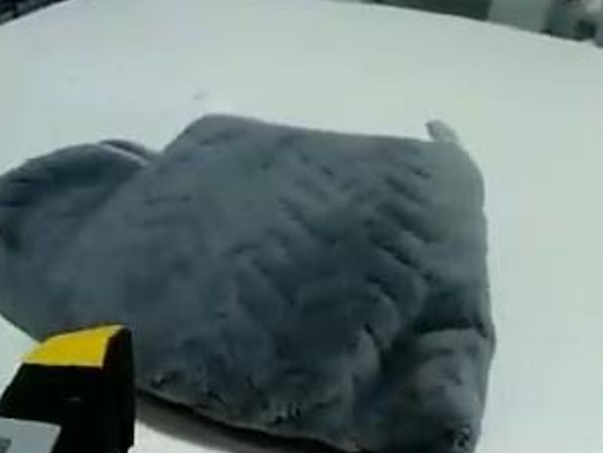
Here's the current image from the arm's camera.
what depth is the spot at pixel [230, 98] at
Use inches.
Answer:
Around 16.8in.
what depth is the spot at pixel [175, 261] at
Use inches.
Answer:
Around 7.2in.
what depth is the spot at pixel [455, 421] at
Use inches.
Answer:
Around 5.2in.
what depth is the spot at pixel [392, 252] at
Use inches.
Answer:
Around 6.7in.
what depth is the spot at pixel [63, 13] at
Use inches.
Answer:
Around 31.2in.
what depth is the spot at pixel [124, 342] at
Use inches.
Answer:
Around 4.3in.
